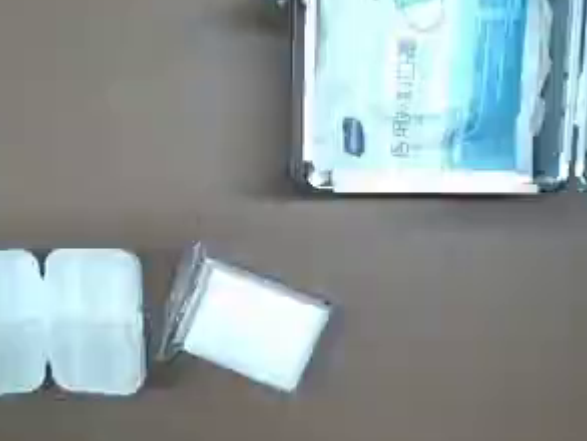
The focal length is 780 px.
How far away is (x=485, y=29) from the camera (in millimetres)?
495

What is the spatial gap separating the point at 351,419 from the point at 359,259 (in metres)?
0.13

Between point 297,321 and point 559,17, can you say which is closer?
point 559,17

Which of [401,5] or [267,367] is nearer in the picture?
[401,5]

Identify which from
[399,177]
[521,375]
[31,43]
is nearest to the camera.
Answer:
[399,177]

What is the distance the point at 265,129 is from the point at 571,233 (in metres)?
0.24

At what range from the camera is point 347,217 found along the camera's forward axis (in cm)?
59.1

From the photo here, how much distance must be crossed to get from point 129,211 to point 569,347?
35.4 centimetres

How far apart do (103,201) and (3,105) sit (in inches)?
4.00

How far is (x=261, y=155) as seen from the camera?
58.2cm

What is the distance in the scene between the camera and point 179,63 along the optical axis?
57.1 cm

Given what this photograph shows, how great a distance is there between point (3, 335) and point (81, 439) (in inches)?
4.09

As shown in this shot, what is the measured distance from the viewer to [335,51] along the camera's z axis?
49.0 cm

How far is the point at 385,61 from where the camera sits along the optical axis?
0.49 metres

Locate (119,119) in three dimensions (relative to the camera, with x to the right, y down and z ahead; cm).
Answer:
(-12.9, -7.5, 57.1)

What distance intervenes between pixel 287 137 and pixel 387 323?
161 millimetres

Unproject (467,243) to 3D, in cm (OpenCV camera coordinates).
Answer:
(13.0, 1.8, 60.0)

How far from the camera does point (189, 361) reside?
0.59m

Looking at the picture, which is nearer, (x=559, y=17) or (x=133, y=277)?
(x=559, y=17)

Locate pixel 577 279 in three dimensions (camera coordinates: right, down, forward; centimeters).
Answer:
(21.5, 4.6, 60.9)

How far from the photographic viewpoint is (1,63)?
56.0 cm

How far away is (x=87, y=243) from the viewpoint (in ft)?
1.89

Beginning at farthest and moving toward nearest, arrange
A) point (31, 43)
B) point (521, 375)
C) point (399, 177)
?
point (521, 375) → point (31, 43) → point (399, 177)
